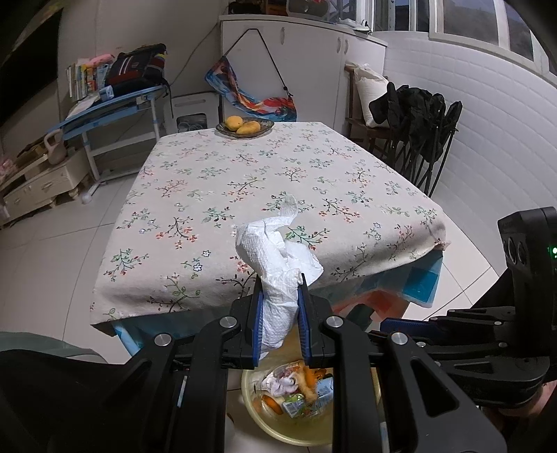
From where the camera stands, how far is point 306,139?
1.605 feet

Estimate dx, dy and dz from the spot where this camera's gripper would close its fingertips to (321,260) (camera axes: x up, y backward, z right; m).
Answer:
(-0.001, -0.086, 0.046)

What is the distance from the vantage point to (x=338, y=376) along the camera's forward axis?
54 millimetres

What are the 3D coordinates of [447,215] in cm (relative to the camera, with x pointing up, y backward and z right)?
(6.8, -98.9, 102.8)

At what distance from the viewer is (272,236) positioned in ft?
0.41

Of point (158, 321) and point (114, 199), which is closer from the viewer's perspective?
point (158, 321)

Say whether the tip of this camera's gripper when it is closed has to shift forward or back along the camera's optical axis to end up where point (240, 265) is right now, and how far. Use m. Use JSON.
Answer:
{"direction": "forward", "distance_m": 0.068}

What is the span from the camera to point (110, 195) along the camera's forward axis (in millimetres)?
1076

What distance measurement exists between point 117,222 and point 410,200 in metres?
0.43

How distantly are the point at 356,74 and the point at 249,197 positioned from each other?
4.757 ft

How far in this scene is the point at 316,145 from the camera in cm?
46.1

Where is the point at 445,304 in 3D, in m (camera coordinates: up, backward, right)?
(-0.296, -0.586, 0.637)

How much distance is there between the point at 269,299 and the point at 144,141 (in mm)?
1653

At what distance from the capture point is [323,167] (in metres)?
0.38

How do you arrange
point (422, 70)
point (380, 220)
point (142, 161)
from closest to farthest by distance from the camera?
point (380, 220) → point (422, 70) → point (142, 161)

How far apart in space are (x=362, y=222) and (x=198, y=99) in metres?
1.27

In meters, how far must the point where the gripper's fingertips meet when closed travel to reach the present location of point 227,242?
0.10

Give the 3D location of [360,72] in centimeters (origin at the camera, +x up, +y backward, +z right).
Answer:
(106.0, -111.3, 57.4)

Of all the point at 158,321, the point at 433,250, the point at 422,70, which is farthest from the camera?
the point at 422,70

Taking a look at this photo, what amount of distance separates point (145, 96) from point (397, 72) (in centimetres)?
164.5

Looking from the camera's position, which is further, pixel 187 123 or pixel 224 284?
pixel 187 123

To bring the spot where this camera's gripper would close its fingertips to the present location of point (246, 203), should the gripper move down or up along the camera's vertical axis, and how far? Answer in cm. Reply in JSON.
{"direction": "up", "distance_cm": 6.5}

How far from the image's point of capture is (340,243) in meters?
0.22

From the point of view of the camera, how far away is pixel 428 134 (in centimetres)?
77.3

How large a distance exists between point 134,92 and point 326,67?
1180mm

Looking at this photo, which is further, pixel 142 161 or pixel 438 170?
pixel 142 161

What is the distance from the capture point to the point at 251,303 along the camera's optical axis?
9.2 centimetres
